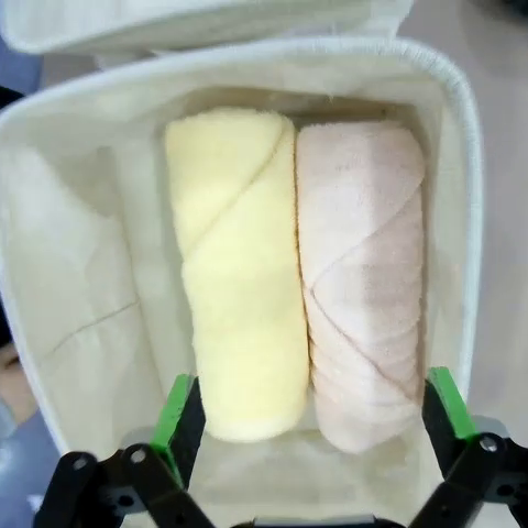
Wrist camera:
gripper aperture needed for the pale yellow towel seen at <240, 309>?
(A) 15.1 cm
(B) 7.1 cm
B
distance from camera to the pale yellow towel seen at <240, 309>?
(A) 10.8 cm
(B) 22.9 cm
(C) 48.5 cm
B
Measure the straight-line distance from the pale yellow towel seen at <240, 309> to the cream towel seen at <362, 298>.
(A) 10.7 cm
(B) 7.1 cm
B
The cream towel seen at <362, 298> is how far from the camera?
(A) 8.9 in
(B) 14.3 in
A
